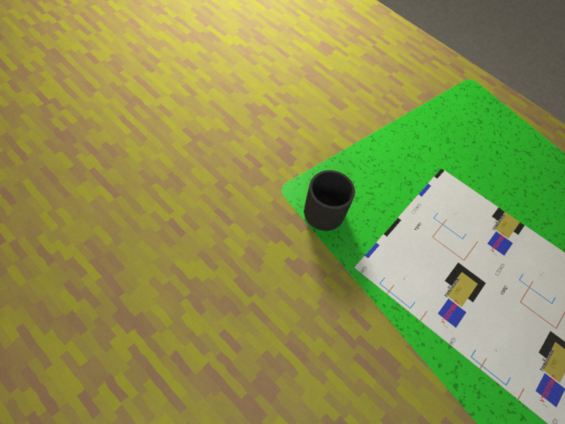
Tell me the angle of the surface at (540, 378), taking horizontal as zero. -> 0 degrees
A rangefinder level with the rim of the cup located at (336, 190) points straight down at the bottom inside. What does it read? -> 5.3 cm
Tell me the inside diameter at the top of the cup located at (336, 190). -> 4.8 cm
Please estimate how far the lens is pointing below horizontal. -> 59 degrees
